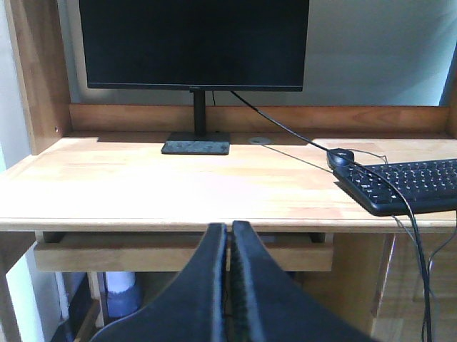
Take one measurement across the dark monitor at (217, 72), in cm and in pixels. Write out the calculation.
Physical span: about 53.9 cm
Edges: (87, 72), (303, 72)
Span in the image = 303 - 87 = 216 px
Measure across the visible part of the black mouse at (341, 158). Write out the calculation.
Physical span: about 6.1 cm
Edges: (327, 158), (353, 158)
Span in the image = 353 - 327 = 26 px
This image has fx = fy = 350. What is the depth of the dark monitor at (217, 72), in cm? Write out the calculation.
Distance from the camera = focal length * physical span / span in the image = 350 * 53.9 / 216 = 87.3 cm
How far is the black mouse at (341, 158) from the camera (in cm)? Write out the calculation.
Distance from the camera = focal length * physical span / span in the image = 350 * 6.1 / 26 = 82.1 cm
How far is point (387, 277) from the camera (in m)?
0.675
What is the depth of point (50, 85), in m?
0.932
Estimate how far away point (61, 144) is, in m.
0.917
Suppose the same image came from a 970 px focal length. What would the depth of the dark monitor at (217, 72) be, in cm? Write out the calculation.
Distance from the camera = focal length * physical span / span in the image = 970 * 53.9 / 216 = 242.1 cm
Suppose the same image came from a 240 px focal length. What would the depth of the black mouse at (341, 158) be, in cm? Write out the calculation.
Distance from the camera = focal length * physical span / span in the image = 240 * 6.1 / 26 = 56.3 cm
